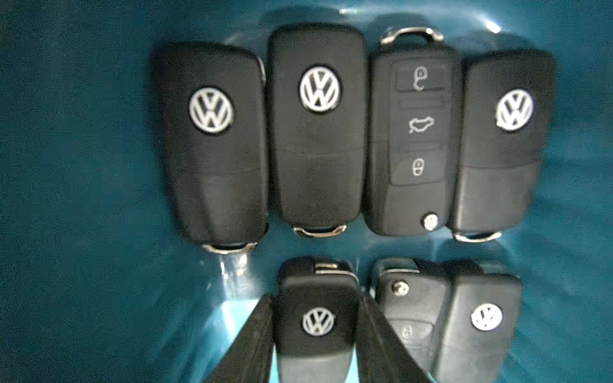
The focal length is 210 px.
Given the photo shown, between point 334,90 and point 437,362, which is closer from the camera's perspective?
point 334,90

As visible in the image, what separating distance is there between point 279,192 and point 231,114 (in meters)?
0.03

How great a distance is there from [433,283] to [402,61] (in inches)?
3.16

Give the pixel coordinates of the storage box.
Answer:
(83,199)

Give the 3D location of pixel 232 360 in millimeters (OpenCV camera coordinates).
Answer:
(-22, 46, 60)

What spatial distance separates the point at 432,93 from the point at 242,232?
7.9 cm

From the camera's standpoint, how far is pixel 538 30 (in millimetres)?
79

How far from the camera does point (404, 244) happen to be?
96 mm

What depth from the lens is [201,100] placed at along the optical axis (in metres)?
0.07

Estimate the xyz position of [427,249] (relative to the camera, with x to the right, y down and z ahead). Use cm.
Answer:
(5.3, 2.7, 9.7)

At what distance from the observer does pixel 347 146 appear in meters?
0.07

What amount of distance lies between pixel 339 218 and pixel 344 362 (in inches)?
2.28

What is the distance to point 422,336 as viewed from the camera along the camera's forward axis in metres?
0.09

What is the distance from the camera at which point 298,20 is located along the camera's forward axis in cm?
7.7

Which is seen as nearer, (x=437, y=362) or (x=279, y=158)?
(x=279, y=158)

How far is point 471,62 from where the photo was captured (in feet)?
0.24

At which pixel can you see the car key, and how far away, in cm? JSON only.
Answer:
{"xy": [318, 348], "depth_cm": 8.6}

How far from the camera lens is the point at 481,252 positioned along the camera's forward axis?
0.10 metres
